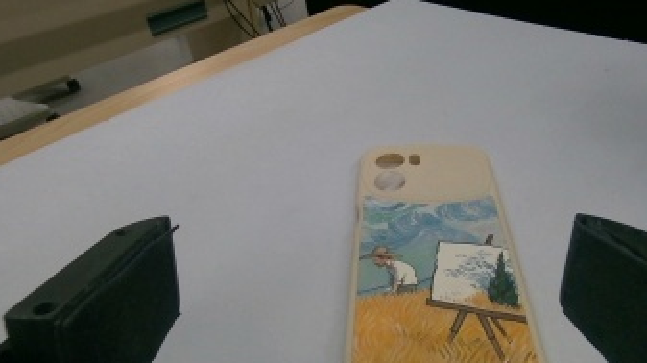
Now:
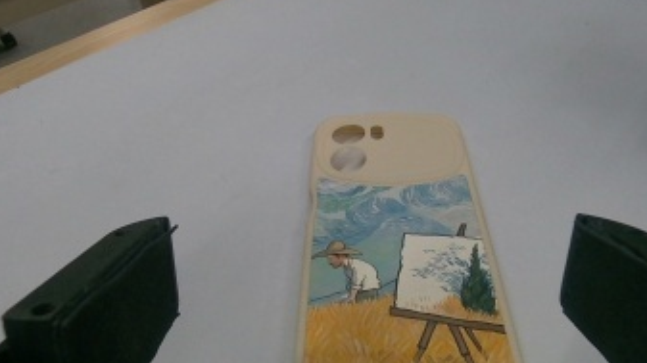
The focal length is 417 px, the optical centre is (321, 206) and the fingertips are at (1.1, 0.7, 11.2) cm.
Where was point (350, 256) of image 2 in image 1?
[392, 258]
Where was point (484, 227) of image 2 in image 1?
[509, 238]
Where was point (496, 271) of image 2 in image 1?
[519, 274]
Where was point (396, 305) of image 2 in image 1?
[432, 297]
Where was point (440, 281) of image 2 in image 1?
[470, 280]
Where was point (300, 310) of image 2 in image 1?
[350, 299]
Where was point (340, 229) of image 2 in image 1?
[384, 237]
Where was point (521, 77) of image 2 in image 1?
[546, 116]
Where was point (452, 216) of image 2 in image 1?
[480, 228]
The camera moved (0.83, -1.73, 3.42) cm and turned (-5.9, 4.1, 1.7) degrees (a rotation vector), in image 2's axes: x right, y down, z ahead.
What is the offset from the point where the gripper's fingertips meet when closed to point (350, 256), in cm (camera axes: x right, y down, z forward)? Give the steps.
Match in image 1: (392, 258)
Lens distortion: small
With the camera's turn undone = (392, 258) rotated by (5.9, -4.1, -1.7) degrees = (362, 213)
Shift in y = 213 - 256 = -43 px
Pixels from centre = 213 - 206 = 7 px
Depth = (focal length * move down - pixels from centre * move ahead) / shift = (417 * (-1.73) - 7 * 3.42) / (-43) = (-721.41 - 23.94) / (-43) = -745.35 / (-43) = 17.3 cm
Right of the camera = (x - centre x) * depth / focal length = (350 - 321) * 17.3 / 417 = 1.2 cm
Down from the camera = (y - centre y) * depth / focal length = (256 - 206) * 17.3 / 417 = 2.1 cm
From the fingertips = (right, down, depth) - fingertips = (1.2, 2.1, 17.3) - (1.1, 0.7, 11.2) = (0.1, 1.4, 6.1) cm
Would closing now pinch that exact spot? no
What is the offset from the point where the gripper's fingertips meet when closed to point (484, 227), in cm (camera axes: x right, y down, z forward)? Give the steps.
Match in image 1: (509, 238)
Lens distortion: small
With the camera's turn undone = (509, 238) rotated by (5.9, -4.1, -1.7) degrees = (474, 190)
Shift in y = 190 - 227 = -37 px
Pixels from centre = 190 - 206 = -16 px
Depth = (focal length * move down - pixels from centre * move ahead) / shift = (417 * (-1.73) - (-16) * 3.42) / (-37) = (-721.41 - (-54.72)) / (-37) = -666.69 / (-37) = 18.0 cm
Right of the camera = (x - centre x) * depth / focal length = (484 - 321) * 18.0 / 417 = 7.0 cm
Down from the camera = (y - centre y) * depth / focal length = (227 - 206) * 18.0 / 417 = 0.9 cm
From the fingertips = (right, down, depth) - fingertips = (7.0, 0.9, 18.0) - (1.1, 0.7, 11.2) = (5.9, 0.2, 6.8) cm
Would closing now pinch that exact spot? no
